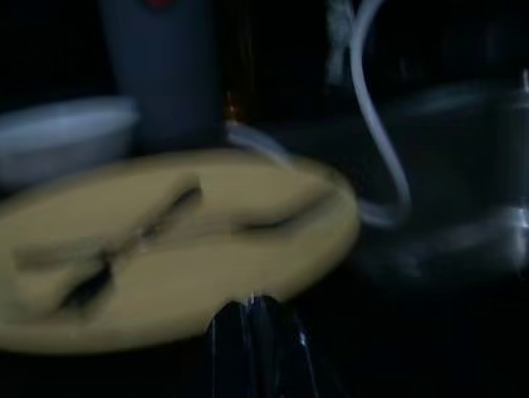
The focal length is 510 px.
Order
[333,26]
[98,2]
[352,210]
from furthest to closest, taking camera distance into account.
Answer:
[333,26], [98,2], [352,210]

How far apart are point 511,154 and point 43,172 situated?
57.7 cm

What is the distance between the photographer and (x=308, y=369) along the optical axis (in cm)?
8.1

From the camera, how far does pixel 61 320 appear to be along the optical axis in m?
0.198

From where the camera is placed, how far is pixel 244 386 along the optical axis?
0.255ft

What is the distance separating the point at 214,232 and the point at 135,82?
305mm

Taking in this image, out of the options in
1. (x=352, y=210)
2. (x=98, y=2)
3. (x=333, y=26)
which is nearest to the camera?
(x=352, y=210)

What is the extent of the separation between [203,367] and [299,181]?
214mm

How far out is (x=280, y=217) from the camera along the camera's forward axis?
0.873 feet

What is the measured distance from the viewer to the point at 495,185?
698 millimetres

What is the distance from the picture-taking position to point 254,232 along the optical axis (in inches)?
10.19

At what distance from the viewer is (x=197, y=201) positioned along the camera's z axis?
0.318 m

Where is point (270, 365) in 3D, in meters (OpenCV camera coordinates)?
(0.001, 0.027, 0.082)

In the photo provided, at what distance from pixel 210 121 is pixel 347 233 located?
35.3 centimetres

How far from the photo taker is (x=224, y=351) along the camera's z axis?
8.6 cm

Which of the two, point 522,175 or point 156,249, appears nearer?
point 156,249

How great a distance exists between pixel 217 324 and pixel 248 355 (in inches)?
0.45

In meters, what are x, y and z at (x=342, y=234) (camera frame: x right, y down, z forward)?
(0.032, 0.015, 0.213)

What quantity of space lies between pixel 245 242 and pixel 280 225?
0.020 meters

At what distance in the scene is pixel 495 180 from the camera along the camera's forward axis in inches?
27.40

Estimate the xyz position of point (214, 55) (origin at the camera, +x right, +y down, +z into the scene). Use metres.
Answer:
(-0.052, -0.146, 0.523)

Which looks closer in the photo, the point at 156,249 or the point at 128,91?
the point at 156,249

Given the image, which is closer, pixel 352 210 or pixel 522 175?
pixel 352 210
